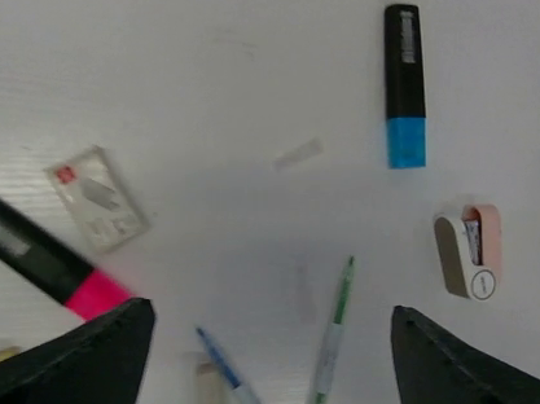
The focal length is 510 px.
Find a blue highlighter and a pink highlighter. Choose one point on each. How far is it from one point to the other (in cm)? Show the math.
Blue highlighter: at (404, 87), depth ≈ 32.8 cm
Pink highlighter: at (44, 257), depth ≈ 27.5 cm
Gap in the image plane ≈ 23.5 cm
Depth gap = 32.8 - 27.5 = 5.3 cm
Total distance = √(gap in the image plane² + depth gap²) = √(23.5² + 5.3²) = 24.1 cm
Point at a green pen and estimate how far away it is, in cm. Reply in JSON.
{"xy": [328, 361], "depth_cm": 34.6}
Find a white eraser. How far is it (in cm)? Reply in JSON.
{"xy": [97, 196], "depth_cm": 27.9}
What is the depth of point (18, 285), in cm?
28.5
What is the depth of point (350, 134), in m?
0.336
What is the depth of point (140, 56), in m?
0.292
